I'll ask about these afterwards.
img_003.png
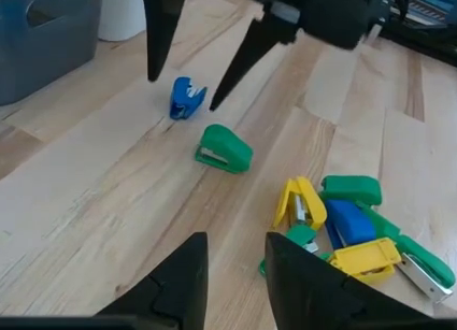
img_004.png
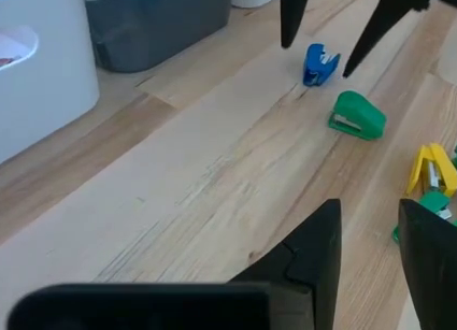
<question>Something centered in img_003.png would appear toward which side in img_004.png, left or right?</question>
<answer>right</answer>
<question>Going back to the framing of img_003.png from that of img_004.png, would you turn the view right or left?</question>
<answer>right</answer>
